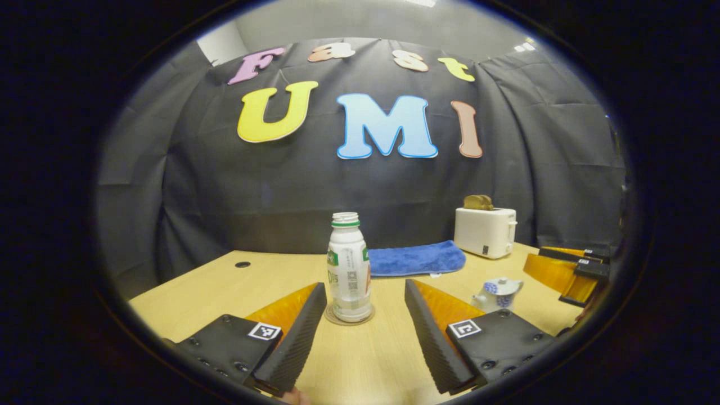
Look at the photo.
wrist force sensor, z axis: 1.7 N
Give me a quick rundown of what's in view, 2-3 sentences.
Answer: A white bottle with green markings stands on a round coaster between two gripper jaws. Behind it are a folded blue cloth and a white toaster with bread in it, with a small white-and-blue item and part of another gripper on the right. Colourful letters spelling "Fast UMI" hang on a dark curtain at the back.
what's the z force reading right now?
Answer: 1.7 N
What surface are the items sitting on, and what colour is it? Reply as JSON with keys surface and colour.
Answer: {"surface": "table", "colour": "light wood"}
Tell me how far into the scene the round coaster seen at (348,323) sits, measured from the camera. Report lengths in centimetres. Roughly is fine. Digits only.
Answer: 24
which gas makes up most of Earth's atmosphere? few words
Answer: Nitrogen, about 78%
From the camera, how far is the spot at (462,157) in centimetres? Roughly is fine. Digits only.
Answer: 63
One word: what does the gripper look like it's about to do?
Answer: Grasp
